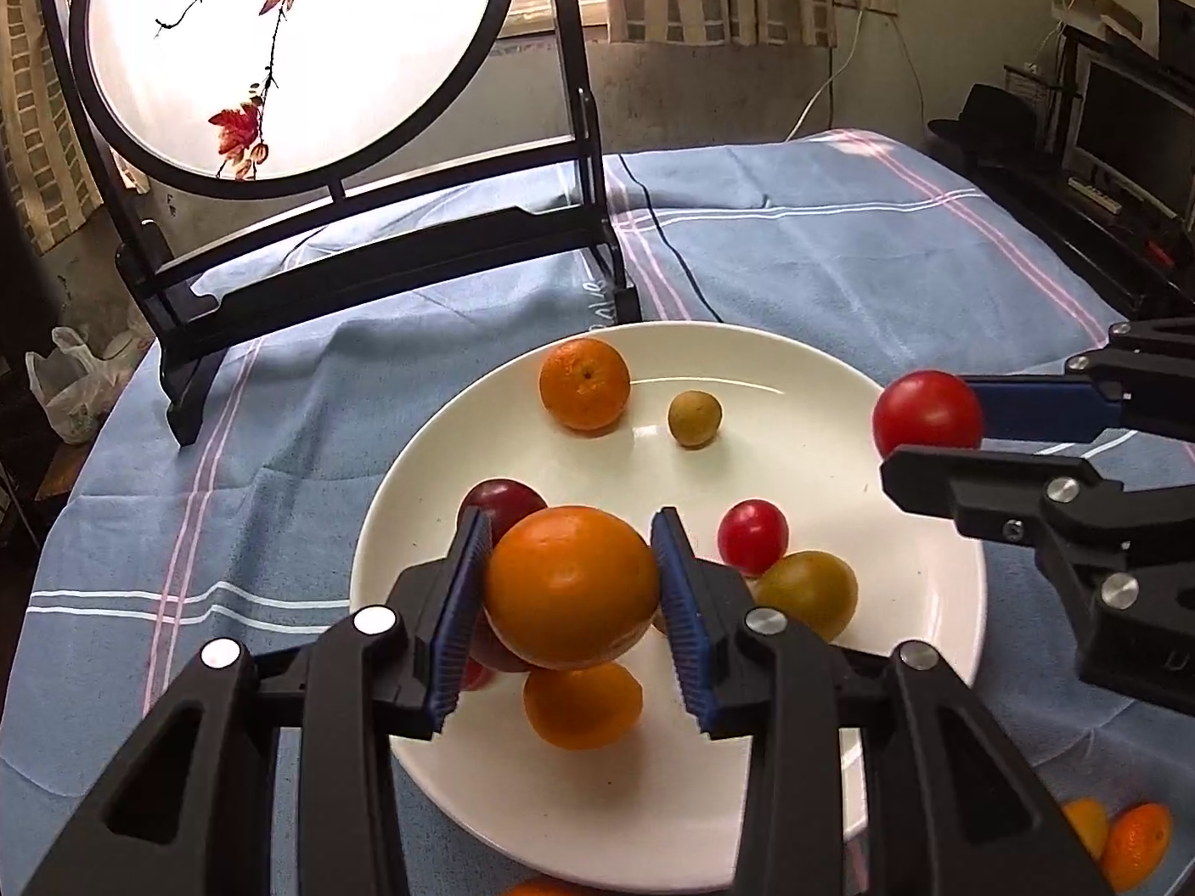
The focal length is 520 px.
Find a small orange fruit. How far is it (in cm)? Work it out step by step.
Location: (583, 377)
Opposite edges: (564, 343), (605, 426)
Size in pixels = √((605 - 564)² + (426 - 343)²) = 93 px
Actual size ≈ 4.4 cm
Distance from the camera = focal length · actual size / size in pixels = 520 · 4.4 / 93 = 24.6 cm
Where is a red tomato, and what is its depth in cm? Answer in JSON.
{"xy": [922, 408], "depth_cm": 10.3}
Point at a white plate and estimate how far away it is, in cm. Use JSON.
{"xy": [644, 814], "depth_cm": 13.2}
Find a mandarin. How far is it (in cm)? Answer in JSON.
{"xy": [573, 580], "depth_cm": 9.5}
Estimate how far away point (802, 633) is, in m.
0.07
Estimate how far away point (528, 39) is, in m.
0.81
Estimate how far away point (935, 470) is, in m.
0.10
